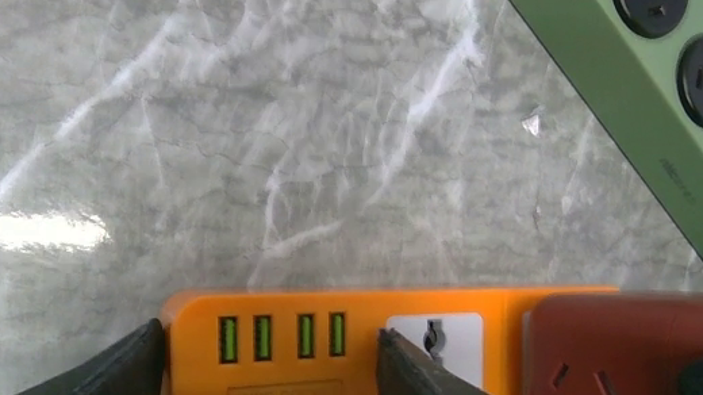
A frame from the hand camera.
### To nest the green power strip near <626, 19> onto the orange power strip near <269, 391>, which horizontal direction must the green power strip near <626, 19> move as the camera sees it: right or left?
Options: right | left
left

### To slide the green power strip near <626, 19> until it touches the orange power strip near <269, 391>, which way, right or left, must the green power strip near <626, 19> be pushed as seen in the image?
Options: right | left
left

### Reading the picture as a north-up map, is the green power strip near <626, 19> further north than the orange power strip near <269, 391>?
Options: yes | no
yes

